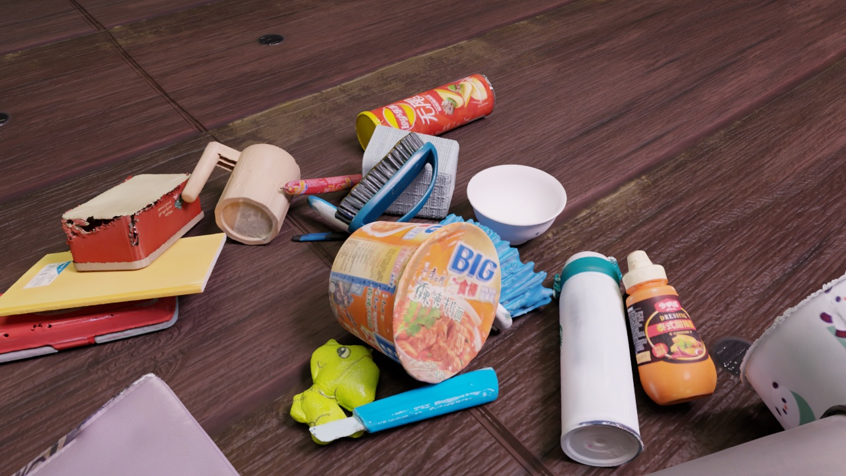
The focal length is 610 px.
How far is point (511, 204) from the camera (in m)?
0.71
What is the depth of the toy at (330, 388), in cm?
57.4
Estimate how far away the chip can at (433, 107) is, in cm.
91.5
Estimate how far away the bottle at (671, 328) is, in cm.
58.5
